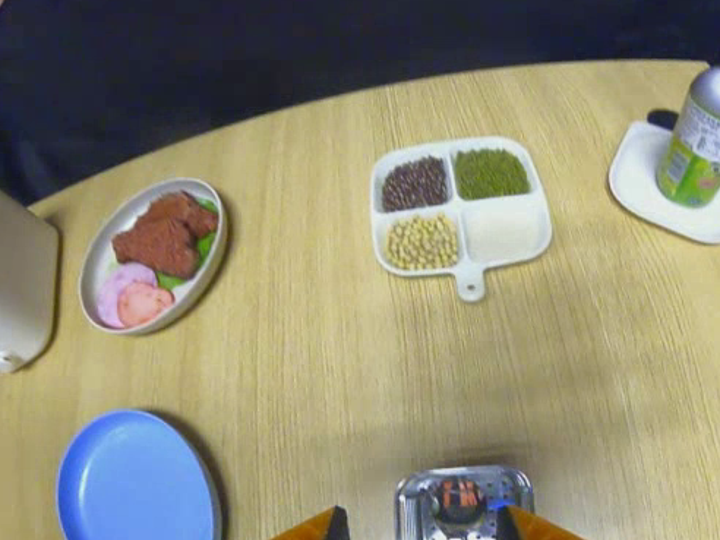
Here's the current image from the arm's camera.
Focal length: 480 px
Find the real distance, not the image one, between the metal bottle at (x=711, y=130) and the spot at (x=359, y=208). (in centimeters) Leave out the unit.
32.4

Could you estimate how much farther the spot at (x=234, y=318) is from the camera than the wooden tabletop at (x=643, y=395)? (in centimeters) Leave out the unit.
14.6

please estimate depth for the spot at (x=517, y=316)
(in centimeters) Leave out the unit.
35.6

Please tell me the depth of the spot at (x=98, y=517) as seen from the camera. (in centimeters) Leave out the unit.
35.3

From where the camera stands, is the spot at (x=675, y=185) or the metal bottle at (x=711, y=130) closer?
metal bottle at (x=711, y=130)

